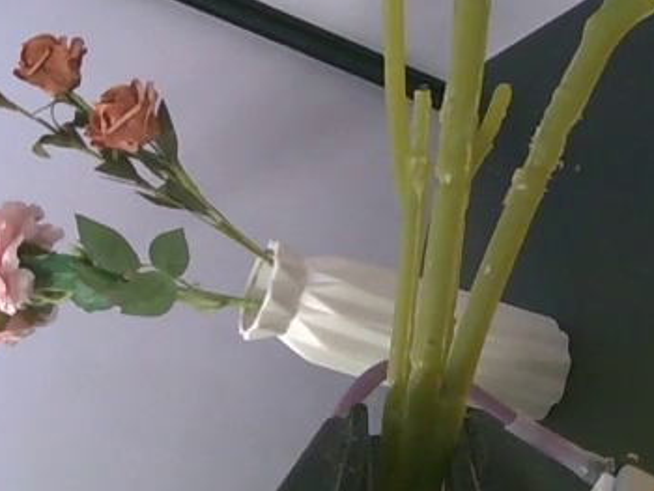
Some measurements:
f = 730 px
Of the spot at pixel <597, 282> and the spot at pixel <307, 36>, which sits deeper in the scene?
the spot at pixel <307, 36>
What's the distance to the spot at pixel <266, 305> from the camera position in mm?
about 479mm
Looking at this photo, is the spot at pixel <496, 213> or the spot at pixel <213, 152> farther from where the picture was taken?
the spot at pixel <213, 152>
